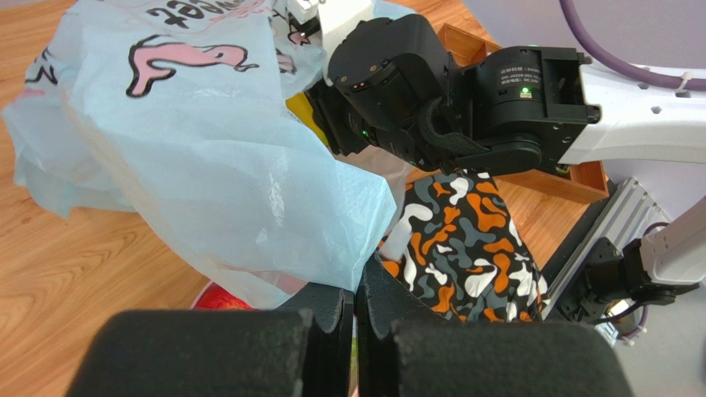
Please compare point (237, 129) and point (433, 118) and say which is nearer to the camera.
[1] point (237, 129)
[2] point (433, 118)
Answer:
1
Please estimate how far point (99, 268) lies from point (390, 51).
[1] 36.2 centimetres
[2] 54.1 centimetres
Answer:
1
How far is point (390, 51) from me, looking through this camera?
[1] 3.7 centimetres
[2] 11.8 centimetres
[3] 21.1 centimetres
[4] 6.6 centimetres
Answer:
3
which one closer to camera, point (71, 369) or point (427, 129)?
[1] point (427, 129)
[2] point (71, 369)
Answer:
1
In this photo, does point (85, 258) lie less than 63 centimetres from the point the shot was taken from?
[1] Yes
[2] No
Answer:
1
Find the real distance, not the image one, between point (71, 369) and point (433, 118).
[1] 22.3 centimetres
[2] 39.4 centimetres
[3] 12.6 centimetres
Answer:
2
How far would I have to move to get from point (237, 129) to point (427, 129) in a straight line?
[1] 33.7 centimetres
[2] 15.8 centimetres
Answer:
2
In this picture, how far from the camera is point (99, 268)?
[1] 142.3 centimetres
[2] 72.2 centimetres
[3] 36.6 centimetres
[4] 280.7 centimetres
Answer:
3
